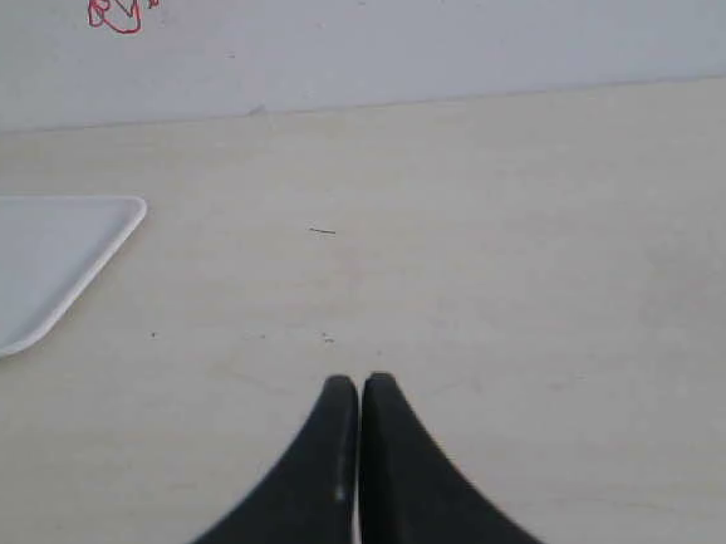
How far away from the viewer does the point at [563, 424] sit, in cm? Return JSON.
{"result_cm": 30.3}
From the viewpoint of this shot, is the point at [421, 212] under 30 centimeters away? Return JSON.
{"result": false}
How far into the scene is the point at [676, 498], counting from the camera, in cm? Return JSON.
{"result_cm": 26.6}
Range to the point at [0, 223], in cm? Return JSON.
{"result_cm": 54.1}
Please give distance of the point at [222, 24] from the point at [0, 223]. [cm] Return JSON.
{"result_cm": 28.6}
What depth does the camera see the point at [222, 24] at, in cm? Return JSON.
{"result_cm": 63.2}
